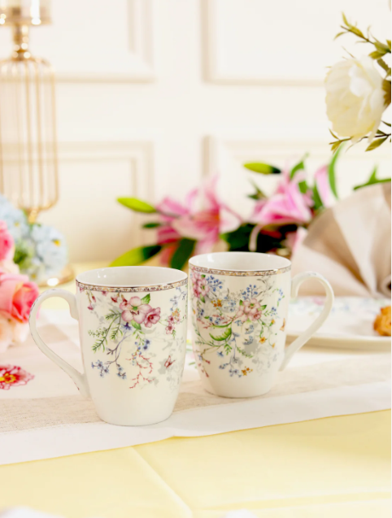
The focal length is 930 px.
Question: Who's farther from the camera here, the spot at pixel column 309, row 200 or the spot at pixel column 340, row 427? Answer in a sentence.
Answer: It's the spot at pixel column 309, row 200.

Question: Who's farther from the camera here, the white ceramic mug near column 128, row 341 or the pink lily flower near column 282, row 207? Answer in a sentence.
Answer: It's the pink lily flower.

Question: Who's farther from the camera here, the spot at pixel column 247, row 358 or the spot at pixel column 326, row 238? Answer in a sentence.
Answer: It's the spot at pixel column 326, row 238.

Question: what depth is the mug handle near column 45, row 347 at
Report lengths in m. A rough figure will do. Answer in a sentence.
Answer: Its depth is about 0.74 metres.

Question: Give me the direct distance from the pink lily flower near column 282, row 207 to the white ceramic mug near column 128, row 341. Report lengths in m. A rough figure will do. Answer in a sentence.
Answer: That's roughly 0.55 metres.

Question: how far apart the spot at pixel column 309, row 200 and the mug handle near column 45, row 347
Report lengths in m. A rough figure will do. Tell me briefly.
Answer: Estimated: 0.61 metres.

